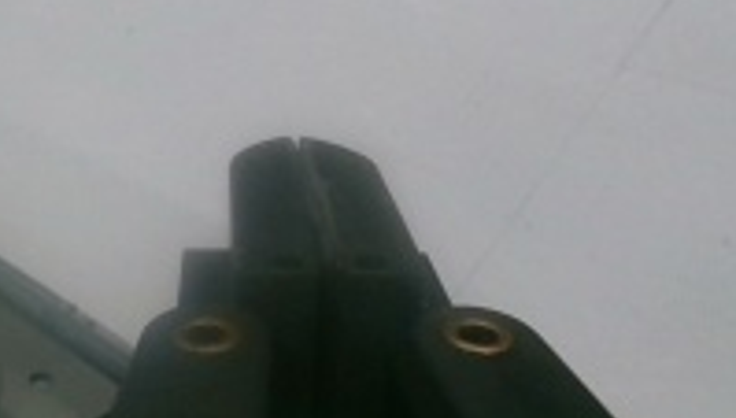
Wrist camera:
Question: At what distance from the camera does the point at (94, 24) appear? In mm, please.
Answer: Depth: 279mm.

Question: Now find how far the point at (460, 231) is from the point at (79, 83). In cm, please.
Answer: 13.5cm or so.

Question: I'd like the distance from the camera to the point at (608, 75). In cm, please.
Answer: 24.5cm from the camera.

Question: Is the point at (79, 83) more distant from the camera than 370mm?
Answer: No.

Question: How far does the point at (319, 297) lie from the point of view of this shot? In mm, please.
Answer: Estimated at 82mm.

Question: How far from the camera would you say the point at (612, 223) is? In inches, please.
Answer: It's roughly 8.0in from the lens.

